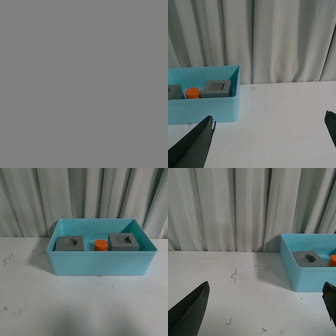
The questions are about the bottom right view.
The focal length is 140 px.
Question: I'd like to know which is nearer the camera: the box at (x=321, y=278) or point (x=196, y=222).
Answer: the box at (x=321, y=278)

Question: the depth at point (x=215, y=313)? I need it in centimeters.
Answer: 37.1 cm

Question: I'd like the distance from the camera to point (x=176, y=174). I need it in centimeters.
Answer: 45.7 cm

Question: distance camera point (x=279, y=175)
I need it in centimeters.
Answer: 46.3 cm

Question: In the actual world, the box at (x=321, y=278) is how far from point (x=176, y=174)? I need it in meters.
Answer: 0.564 m

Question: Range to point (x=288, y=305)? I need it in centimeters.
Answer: 39.8 cm

